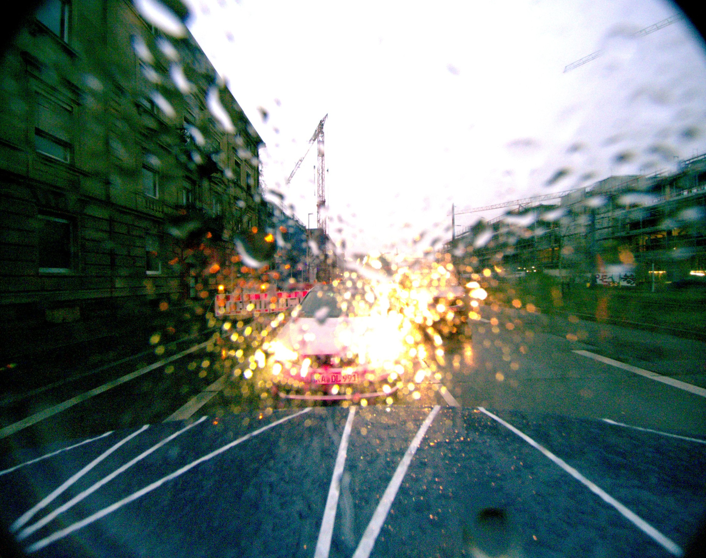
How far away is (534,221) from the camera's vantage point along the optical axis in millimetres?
64896

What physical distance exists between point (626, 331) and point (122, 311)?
16.8 metres

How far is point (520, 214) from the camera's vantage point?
233ft

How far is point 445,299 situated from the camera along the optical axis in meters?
7.44

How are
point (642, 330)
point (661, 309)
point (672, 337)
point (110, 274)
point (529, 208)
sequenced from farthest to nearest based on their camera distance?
point (529, 208) > point (661, 309) > point (110, 274) > point (642, 330) > point (672, 337)

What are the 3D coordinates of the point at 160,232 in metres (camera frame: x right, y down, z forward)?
(-9.30, -2.35, 11.89)

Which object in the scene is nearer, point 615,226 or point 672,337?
point 672,337

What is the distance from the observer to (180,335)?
778 cm

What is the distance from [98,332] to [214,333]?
3297mm

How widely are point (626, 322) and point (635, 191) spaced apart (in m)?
53.9

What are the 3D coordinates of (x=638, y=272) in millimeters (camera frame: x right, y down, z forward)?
(51593, -1644, 44962)

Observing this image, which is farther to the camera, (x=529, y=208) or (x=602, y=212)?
(x=529, y=208)

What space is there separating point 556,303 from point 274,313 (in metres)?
14.1

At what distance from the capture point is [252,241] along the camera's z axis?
2273 cm

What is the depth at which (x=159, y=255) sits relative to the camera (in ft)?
39.7

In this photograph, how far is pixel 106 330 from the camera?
7822 mm

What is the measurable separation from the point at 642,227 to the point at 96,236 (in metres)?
64.7

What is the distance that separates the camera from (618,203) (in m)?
44.9

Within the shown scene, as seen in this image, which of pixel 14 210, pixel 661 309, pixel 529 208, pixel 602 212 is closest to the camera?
pixel 14 210

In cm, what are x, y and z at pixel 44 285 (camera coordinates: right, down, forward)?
(-939, 11, 752)

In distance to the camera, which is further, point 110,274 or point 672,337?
point 110,274

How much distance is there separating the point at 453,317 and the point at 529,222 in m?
76.1

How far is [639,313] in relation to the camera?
1015cm
